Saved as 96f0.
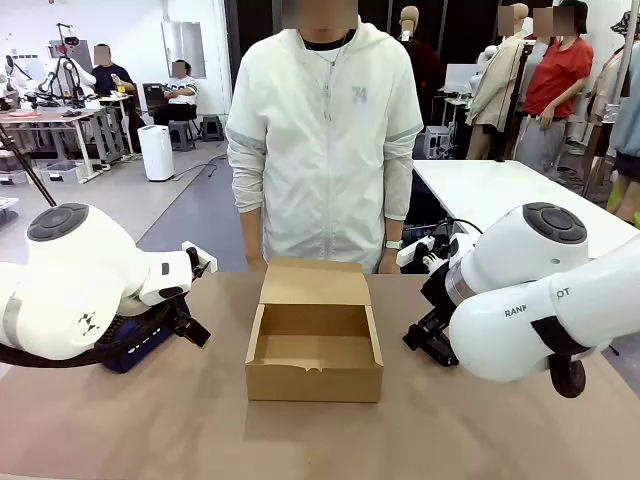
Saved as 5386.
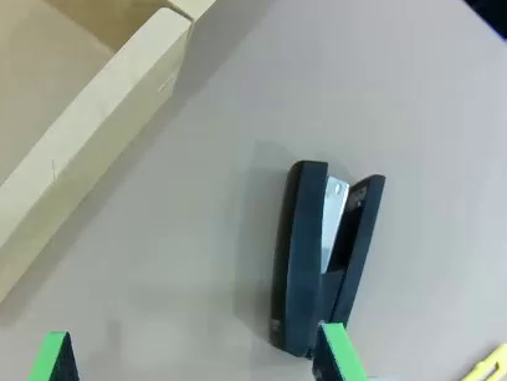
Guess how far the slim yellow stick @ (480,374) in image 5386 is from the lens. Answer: Around 27.8 cm.
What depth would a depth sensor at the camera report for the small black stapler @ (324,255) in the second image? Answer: Around 25.5 cm.
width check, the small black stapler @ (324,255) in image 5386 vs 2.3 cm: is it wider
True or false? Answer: True.
